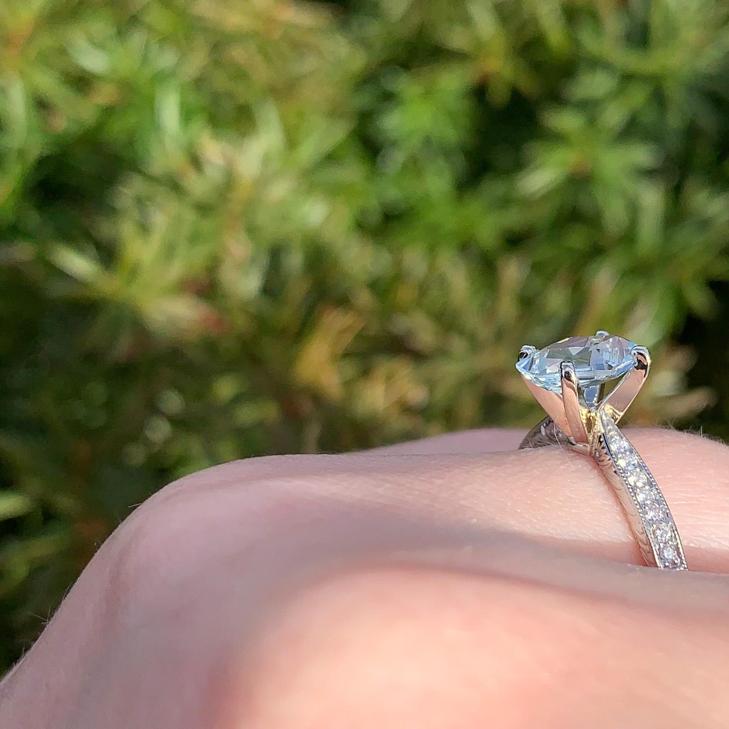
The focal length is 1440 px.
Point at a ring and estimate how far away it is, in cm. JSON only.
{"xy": [600, 427], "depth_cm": 8.7}
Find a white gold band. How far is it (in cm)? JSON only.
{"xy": [623, 486], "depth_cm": 8.4}
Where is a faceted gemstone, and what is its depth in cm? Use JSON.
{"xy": [585, 361], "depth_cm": 8.8}
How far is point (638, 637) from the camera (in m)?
0.065
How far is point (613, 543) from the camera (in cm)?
8.2
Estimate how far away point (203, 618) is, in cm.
6.6
